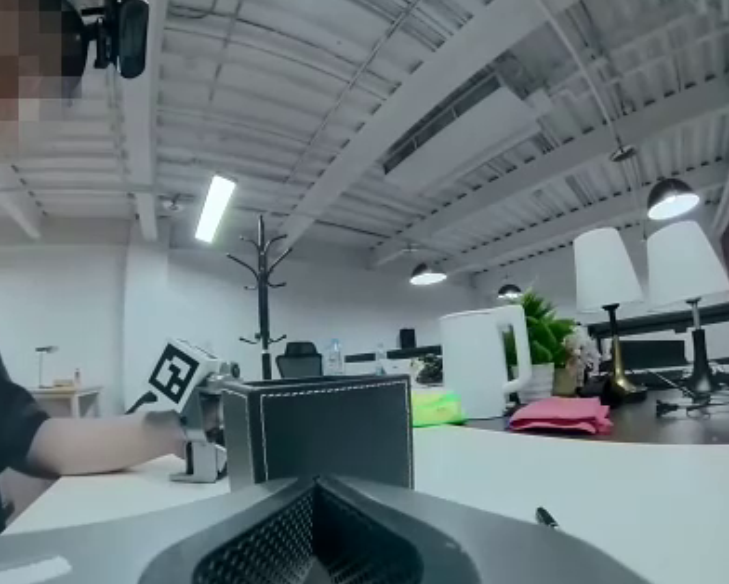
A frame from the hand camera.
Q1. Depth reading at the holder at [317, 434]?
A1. Roughly 0.11 m.

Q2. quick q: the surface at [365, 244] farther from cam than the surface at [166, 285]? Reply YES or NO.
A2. YES.

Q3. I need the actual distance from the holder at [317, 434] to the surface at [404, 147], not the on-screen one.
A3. Roughly 3.12 m.

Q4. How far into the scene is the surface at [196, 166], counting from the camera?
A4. Roughly 2.60 m.

